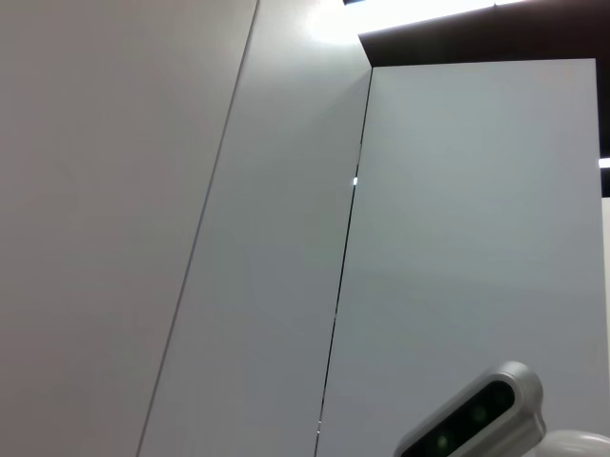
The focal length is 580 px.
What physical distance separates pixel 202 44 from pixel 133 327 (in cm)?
29.9

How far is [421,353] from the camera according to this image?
0.88 meters

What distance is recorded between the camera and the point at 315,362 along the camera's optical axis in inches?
33.94

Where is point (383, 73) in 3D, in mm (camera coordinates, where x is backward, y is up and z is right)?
(-1131, 306, 165)

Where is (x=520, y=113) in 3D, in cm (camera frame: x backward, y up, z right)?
(-101.1, 20.3, 38.3)

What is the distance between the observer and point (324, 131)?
914 millimetres

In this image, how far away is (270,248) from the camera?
737 millimetres

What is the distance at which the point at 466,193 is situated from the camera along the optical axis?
38.26 inches

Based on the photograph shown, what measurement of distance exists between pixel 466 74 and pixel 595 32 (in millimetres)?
2079

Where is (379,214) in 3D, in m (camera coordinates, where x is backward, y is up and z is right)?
(-1.000, 0.028, 0.140)

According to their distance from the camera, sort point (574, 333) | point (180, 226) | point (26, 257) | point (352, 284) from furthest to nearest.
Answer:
point (352, 284) → point (574, 333) → point (180, 226) → point (26, 257)

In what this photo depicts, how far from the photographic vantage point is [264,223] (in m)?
0.72

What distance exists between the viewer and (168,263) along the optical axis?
54.5 centimetres

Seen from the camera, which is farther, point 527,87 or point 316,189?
point 527,87

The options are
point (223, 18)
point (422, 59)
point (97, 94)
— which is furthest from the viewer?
point (422, 59)

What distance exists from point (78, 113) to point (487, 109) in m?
0.78

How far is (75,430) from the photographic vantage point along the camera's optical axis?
44.0 cm

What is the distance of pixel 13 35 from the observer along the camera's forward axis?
1.302ft

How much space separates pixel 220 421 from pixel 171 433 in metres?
0.09

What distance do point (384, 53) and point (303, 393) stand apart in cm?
276.6

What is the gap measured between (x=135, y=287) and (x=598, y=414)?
2.093ft

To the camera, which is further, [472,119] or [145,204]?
[472,119]

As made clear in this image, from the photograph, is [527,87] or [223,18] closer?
[223,18]
